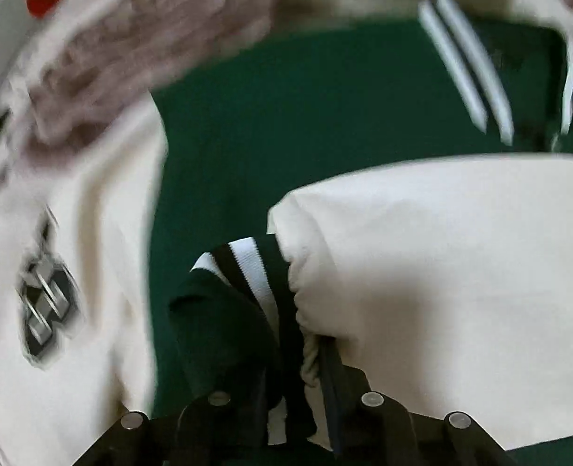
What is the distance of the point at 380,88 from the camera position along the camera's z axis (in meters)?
0.128

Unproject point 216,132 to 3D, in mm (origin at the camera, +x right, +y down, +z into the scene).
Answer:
(-35, -51, 138)

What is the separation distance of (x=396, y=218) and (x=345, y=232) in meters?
0.023

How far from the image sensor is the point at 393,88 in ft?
0.417

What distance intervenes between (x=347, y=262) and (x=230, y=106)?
98 mm

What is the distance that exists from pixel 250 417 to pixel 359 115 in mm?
130

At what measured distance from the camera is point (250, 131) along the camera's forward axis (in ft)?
0.446

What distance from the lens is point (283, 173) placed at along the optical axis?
130mm

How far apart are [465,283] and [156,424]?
12.4 cm

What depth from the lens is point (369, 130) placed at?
0.127 metres

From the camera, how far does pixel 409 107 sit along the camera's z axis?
12.4cm

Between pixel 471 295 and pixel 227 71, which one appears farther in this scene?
pixel 227 71

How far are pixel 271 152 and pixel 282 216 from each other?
0.033 m

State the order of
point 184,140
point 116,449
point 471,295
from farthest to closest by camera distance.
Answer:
point 184,140, point 471,295, point 116,449

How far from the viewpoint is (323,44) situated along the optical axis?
137mm

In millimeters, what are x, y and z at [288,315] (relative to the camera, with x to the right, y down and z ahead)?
(1, 32, 109)

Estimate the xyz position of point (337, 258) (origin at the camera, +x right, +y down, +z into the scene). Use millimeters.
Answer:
(20, 10, 115)

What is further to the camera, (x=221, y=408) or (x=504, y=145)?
(x=504, y=145)

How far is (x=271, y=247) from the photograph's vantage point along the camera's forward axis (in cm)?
11.7

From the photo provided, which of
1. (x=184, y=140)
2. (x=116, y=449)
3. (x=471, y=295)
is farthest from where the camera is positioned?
(x=184, y=140)

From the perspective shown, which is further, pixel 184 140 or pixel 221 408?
pixel 184 140

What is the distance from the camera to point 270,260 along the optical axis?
0.115 m

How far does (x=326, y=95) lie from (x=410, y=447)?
5.66 inches
